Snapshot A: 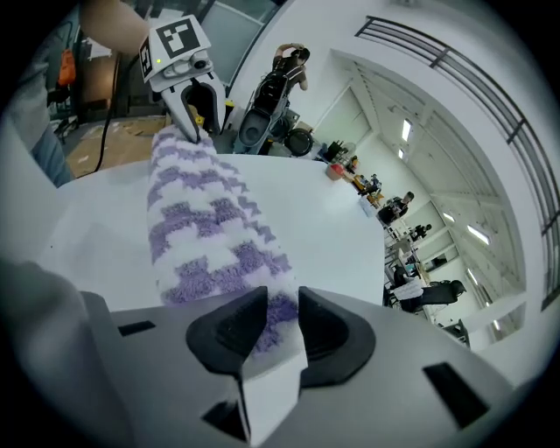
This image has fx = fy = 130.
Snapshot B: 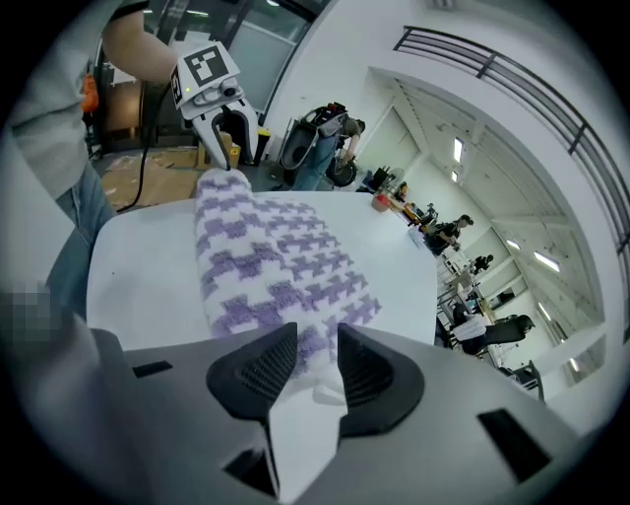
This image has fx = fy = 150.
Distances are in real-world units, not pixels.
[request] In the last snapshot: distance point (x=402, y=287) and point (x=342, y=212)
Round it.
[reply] 0.3 m.
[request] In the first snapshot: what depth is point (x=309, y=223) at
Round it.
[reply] 0.3 m.
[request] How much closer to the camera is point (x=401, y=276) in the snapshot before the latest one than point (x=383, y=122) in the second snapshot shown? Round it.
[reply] 1.8 m.
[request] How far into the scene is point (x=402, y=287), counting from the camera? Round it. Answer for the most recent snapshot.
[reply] 0.4 m.
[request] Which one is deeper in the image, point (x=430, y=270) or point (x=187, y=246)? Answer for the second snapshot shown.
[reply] Point (x=430, y=270).
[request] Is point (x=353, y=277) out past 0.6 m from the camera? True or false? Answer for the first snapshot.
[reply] False.
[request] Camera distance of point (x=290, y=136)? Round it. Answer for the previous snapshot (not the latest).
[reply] 2.0 m.
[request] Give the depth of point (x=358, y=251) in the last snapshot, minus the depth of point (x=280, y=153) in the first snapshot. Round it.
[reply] -1.6 m.
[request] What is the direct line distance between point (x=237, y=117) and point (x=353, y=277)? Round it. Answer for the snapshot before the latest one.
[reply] 3.0 m.
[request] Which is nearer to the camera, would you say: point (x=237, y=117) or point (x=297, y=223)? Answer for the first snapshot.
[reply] Point (x=297, y=223).
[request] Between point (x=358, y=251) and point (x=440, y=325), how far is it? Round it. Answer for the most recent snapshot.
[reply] 2.8 m.
